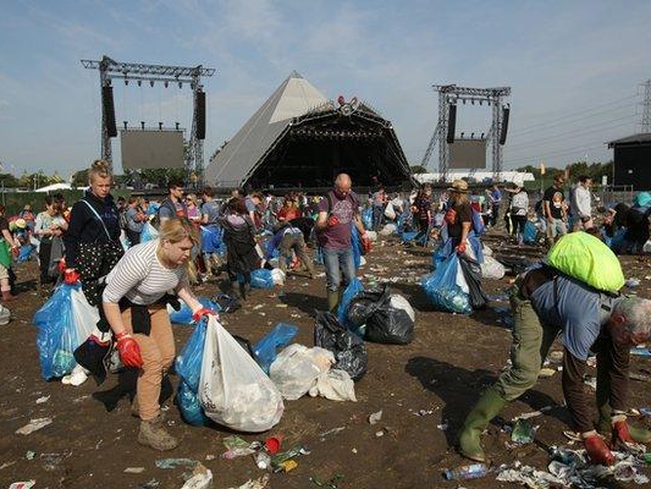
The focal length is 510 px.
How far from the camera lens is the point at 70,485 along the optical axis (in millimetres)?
2973

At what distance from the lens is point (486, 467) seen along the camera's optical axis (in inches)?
116

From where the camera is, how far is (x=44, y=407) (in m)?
4.13

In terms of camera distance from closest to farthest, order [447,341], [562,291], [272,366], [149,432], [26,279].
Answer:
1. [562,291]
2. [149,432]
3. [272,366]
4. [447,341]
5. [26,279]

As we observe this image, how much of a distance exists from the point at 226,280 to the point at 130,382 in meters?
4.68

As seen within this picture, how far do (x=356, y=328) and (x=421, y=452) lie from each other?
2.14 m

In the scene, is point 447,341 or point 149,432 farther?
point 447,341

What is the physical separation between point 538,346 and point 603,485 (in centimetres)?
78

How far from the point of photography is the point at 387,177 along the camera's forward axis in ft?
119

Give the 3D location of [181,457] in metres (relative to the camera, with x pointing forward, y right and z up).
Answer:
(3.21, -0.89, -1.32)

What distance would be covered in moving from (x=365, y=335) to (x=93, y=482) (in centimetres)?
294

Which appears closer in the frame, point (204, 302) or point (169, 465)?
point (169, 465)

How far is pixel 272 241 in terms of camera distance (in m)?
9.42

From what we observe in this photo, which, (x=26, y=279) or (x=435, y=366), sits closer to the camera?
(x=435, y=366)

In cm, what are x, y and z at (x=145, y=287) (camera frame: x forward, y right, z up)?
(312, -108, -26)

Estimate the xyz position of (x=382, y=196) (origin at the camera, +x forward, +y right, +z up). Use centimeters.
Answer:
(1789, 201, 169)

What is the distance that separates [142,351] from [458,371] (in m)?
2.70

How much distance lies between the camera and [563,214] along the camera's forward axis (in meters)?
10.2

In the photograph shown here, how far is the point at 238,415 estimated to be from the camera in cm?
326

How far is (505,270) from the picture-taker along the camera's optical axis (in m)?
8.64

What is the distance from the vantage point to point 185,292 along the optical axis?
3.41 m

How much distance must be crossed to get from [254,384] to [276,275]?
5304 millimetres

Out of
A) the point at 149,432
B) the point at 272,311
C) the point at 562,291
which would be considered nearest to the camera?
the point at 562,291
